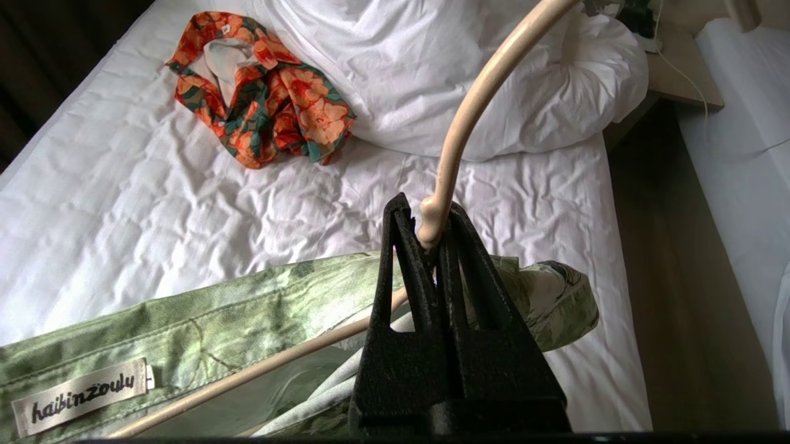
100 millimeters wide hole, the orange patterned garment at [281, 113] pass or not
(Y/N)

N.

